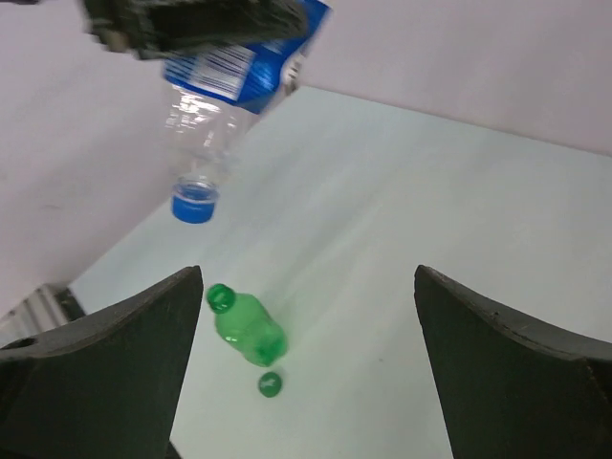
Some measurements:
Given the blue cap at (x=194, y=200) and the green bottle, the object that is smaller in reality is the blue cap.
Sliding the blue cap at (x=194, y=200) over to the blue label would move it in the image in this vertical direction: up.
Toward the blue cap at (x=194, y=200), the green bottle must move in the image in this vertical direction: up.
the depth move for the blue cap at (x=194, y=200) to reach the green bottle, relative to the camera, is farther
